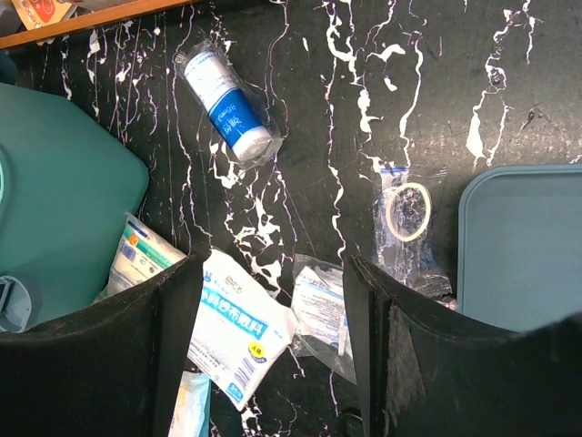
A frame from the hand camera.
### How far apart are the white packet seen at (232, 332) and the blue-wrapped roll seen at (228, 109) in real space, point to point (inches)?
I'd say 6.7 inches.

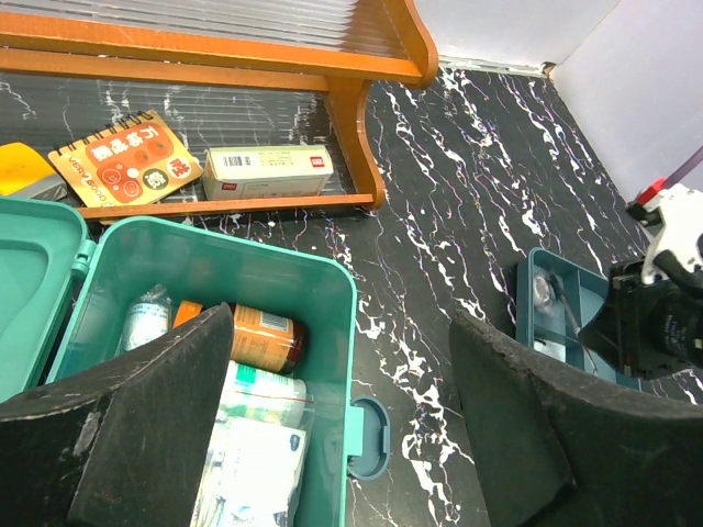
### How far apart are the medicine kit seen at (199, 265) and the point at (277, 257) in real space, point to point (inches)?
I'd say 2.3 inches.

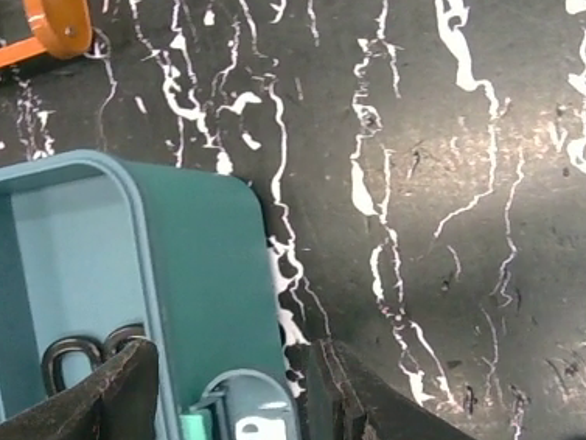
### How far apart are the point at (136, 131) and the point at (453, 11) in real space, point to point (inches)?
I'd say 6.9 inches.

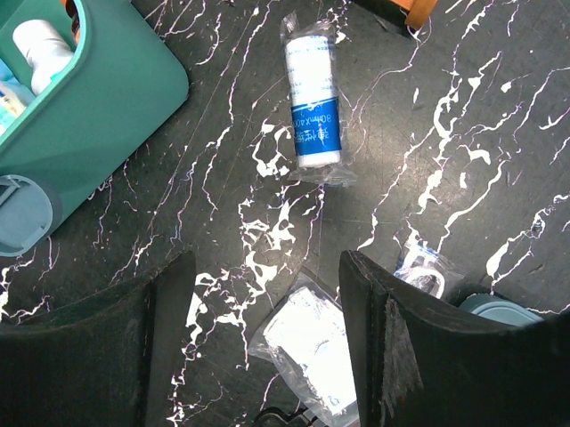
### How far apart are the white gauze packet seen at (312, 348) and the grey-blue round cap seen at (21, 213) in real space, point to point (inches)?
I'd say 8.0 inches.

